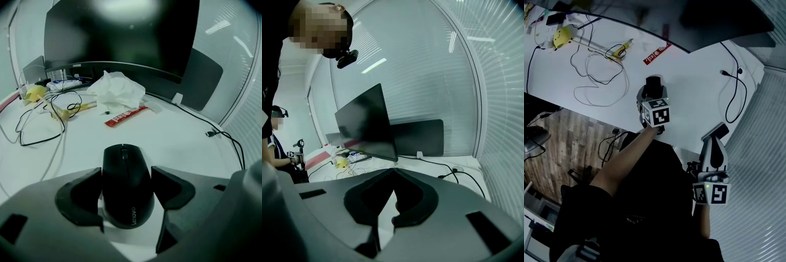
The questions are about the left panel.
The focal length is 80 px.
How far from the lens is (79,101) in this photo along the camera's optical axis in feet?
0.722

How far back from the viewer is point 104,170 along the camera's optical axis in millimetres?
102

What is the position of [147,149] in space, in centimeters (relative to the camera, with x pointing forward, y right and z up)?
(14.4, 3.1, -3.6)

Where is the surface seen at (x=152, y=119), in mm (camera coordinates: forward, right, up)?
(212, 61, 31)

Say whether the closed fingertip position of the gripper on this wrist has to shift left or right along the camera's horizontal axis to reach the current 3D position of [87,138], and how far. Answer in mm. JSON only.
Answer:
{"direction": "left", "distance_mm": 88}

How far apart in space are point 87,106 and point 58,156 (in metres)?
0.155

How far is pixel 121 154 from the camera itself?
115 millimetres

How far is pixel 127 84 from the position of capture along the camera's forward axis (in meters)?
0.201

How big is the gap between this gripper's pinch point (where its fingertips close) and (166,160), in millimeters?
68

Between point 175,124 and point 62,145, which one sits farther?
point 175,124

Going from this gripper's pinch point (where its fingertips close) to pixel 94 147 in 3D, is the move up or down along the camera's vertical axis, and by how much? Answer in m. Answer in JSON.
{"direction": "up", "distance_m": 0.022}

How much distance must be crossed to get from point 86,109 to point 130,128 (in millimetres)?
137

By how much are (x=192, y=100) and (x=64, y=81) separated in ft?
2.049

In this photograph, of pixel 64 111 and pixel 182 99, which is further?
pixel 182 99

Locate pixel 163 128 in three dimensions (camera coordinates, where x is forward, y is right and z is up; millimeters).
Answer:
(194, 85, 6)

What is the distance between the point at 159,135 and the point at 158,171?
97 mm

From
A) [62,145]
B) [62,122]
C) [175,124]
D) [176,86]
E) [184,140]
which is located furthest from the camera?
[176,86]

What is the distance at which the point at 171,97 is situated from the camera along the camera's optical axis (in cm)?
32.0

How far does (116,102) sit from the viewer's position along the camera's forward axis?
21.3 cm

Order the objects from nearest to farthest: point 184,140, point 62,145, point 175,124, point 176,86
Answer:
point 62,145 < point 184,140 < point 175,124 < point 176,86

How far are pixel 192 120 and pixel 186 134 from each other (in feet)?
0.379

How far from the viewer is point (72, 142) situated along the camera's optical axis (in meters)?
0.124

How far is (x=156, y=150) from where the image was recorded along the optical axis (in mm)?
145

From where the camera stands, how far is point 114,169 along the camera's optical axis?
3.95 inches

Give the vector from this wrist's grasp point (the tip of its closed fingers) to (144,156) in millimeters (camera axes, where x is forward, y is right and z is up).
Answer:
(23, 21, 7)

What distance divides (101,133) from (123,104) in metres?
0.113

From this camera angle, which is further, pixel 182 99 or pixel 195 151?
pixel 182 99
